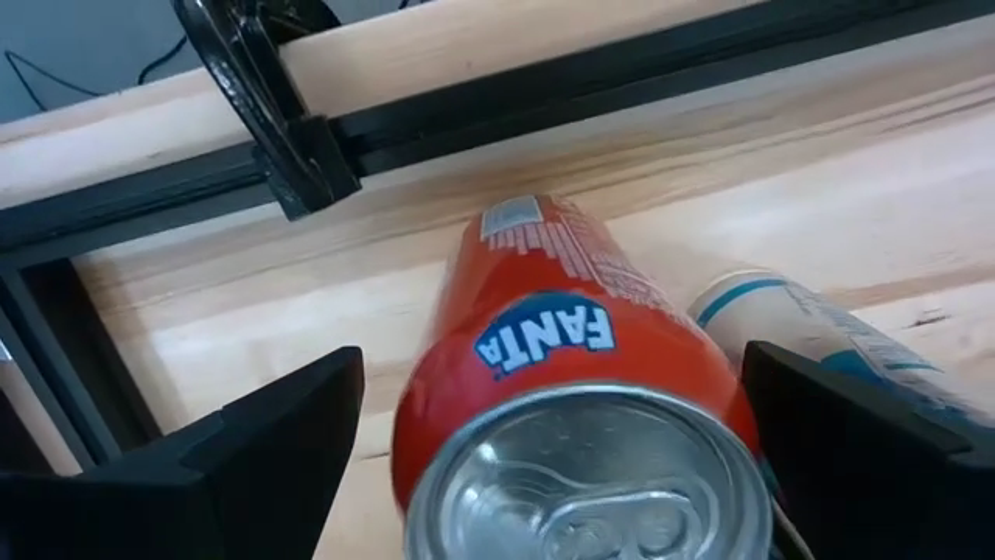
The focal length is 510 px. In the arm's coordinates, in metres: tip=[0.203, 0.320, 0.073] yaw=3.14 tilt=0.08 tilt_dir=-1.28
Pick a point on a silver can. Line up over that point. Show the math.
Silver can: at (596, 472)
Spot straight below the gripper: (547, 372)
Error right in the image ≈ 0.005 m
Error up in the image ≈ 0.002 m
Image right, in the arm's axes = (cos(yaw), sin(yaw)) = (cos(3.14), sin(3.14)) = (-1.000, 0.002)
Image up, in the arm's axes = (-sin(yaw), cos(yaw)) = (-0.002, -1.000)
Move = error right × image right + error up × image up = 0.005 × (-1.000, 0.002) + 0.002 × (-0.002, -1.000) = (-0.005, -0.002) m
Target = tip + move = (0.203, 0.320) + (-0.005, -0.002) = (0.198, 0.318) m
Distance to move = √((-0.005)² + (-0.002)²) = 0.005 m
Lined up before the move (within 0.02 m)? 0.005 < 0.02, so yes
